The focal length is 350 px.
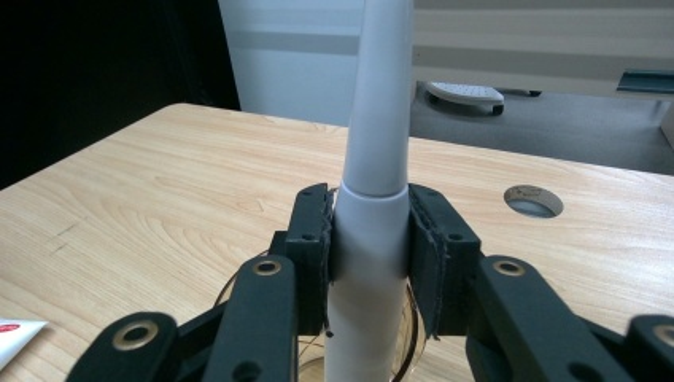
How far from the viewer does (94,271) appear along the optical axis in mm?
288

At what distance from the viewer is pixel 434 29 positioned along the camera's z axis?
1.21 m

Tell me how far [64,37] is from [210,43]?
448mm

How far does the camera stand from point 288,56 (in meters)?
1.47

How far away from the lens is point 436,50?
124.3 cm

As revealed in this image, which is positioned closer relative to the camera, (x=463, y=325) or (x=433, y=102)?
(x=463, y=325)

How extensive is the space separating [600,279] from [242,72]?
163.0 centimetres

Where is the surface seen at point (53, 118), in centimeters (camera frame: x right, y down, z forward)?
(-86.1, -21.9, 104.3)

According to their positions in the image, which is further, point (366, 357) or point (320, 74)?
point (320, 74)

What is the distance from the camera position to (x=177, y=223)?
1.083 feet

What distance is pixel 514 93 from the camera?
6.149 ft

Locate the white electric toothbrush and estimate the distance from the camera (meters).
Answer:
[371,239], 0.087 meters

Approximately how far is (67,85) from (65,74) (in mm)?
32

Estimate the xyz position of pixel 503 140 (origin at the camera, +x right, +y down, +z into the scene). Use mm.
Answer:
(724, -216, 1495)

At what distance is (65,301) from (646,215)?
0.48m

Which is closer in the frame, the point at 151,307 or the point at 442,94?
the point at 151,307

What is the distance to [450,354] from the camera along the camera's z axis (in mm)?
211

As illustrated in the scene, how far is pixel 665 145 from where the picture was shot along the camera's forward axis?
4.516 feet
